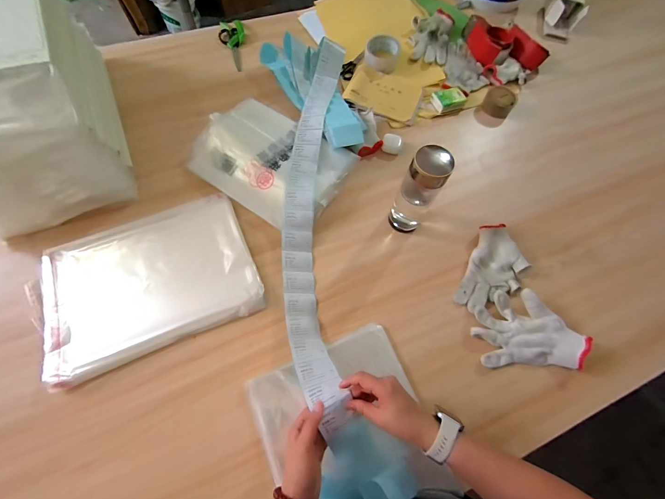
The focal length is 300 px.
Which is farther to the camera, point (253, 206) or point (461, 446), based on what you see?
point (253, 206)

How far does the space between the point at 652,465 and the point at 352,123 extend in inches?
63.52

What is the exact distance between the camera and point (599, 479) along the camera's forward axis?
115.0cm

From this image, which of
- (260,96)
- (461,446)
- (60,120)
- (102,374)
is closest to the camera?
(461,446)

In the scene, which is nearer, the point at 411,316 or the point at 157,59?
the point at 411,316

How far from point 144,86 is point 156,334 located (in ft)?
1.978

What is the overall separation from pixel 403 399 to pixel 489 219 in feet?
1.428

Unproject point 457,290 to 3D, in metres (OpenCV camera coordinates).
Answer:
(0.237, 0.077, 0.563)

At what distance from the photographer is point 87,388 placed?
479 mm

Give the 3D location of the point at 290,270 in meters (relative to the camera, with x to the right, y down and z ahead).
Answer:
(-0.079, 0.039, 0.554)

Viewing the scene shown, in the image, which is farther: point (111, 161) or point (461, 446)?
point (111, 161)

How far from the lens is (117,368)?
495 mm

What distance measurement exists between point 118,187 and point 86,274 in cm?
17.2

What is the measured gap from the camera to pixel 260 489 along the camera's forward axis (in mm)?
434

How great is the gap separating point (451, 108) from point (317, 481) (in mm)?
803

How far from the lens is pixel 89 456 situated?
1.500 feet

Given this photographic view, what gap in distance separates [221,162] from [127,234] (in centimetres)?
23.4

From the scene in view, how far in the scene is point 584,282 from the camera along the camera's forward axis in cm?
58.1

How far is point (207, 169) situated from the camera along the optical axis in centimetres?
63.3

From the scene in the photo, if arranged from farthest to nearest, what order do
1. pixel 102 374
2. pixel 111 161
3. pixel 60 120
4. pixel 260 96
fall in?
pixel 260 96 > pixel 111 161 > pixel 102 374 > pixel 60 120

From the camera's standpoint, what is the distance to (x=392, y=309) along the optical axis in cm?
55.2

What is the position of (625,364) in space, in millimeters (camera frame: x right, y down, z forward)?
(499, 196, 505)

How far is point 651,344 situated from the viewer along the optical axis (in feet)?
1.711
